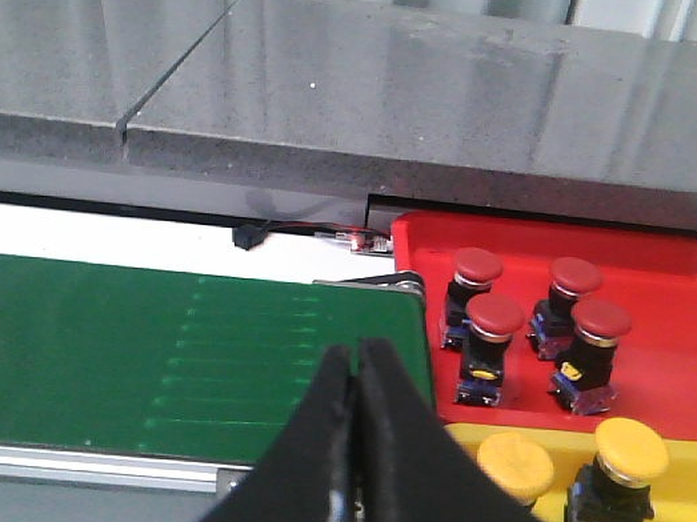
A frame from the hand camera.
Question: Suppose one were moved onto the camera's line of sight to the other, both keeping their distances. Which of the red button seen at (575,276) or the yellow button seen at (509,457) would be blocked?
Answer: the red button

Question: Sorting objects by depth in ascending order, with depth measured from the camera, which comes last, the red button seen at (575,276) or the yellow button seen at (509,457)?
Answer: the red button

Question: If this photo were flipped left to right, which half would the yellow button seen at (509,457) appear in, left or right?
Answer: left

